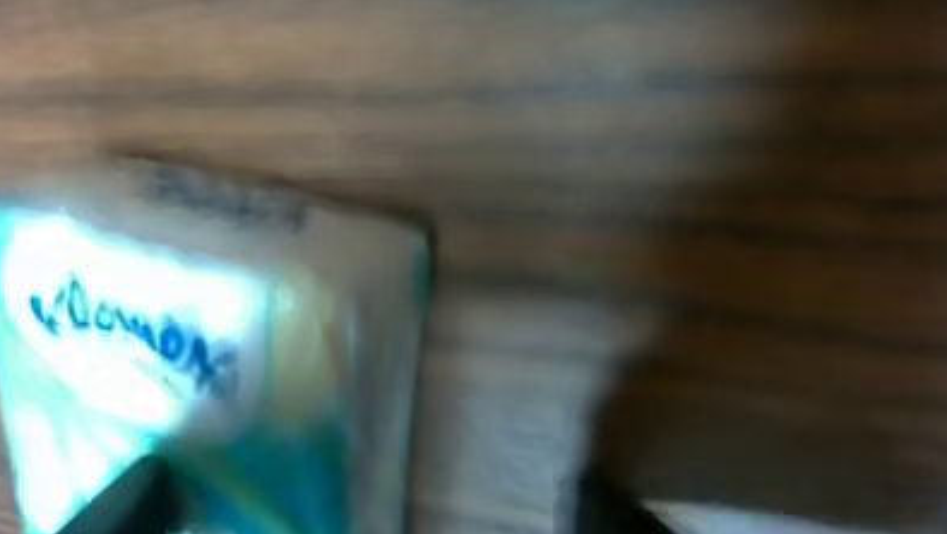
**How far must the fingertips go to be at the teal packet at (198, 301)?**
Approx. 3.4 centimeters

